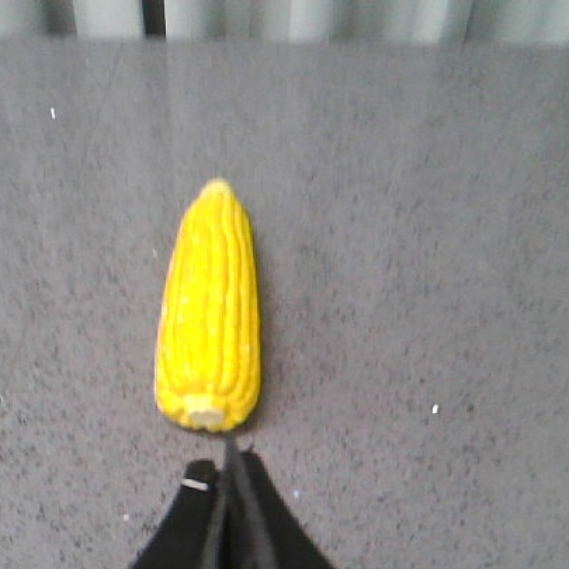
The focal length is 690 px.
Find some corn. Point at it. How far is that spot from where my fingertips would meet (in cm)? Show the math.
Where the fingertips would meet: pixel (232, 510), depth ≈ 11.7 cm
Corn: pixel (208, 336), depth ≈ 32.5 cm
Ahead = object depth − fingertip depth = 32.5 − 11.7 = 20.8 cm
Right of the fingertips ≈ -0.6 cm
Down from the fingertips ≈ -2.5 cm
Total distance = √(ahead² + right² + down²) = √(20.8² + (-0.6)² + (-2.5)²) = 21.0 cm
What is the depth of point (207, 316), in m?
0.333
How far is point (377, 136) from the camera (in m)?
0.527
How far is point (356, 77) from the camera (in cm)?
59.1
